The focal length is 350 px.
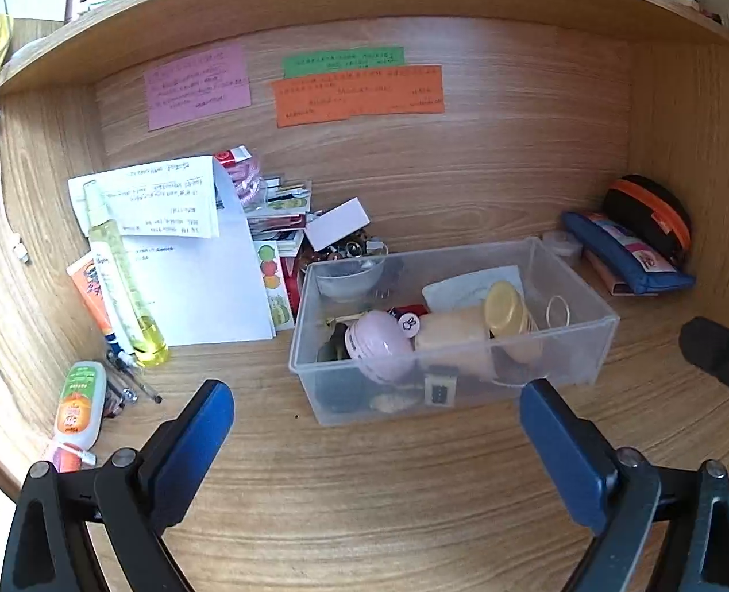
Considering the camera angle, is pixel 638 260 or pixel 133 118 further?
pixel 133 118

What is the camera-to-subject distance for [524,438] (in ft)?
0.789

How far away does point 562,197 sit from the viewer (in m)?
0.460

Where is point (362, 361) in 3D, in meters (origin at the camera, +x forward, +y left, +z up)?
(0.236, 0.002, -0.044)

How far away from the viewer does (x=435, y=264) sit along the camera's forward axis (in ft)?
1.228

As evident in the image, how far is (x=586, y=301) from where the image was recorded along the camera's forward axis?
0.268m

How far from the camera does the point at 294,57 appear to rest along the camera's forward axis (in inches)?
13.63

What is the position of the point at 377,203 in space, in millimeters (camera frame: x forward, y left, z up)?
(453, -17, 121)

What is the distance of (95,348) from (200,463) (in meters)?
0.388

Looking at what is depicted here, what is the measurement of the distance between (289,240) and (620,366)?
0.368 meters

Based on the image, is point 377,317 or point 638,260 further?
point 638,260

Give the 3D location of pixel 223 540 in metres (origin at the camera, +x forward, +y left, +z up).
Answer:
(0.189, 0.100, -0.172)

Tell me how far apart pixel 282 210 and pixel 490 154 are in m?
0.284

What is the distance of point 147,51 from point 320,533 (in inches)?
19.37

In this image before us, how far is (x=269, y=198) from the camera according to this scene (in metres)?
0.369

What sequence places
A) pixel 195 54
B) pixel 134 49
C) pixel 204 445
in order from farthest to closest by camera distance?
pixel 195 54, pixel 134 49, pixel 204 445

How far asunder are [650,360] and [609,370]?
0.195 feet

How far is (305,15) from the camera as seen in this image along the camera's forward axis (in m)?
0.283

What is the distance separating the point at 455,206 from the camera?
0.461 meters

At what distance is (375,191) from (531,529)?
0.408 meters

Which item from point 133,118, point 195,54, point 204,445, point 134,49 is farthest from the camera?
point 133,118

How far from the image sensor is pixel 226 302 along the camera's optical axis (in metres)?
0.367

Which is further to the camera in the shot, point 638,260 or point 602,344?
point 638,260
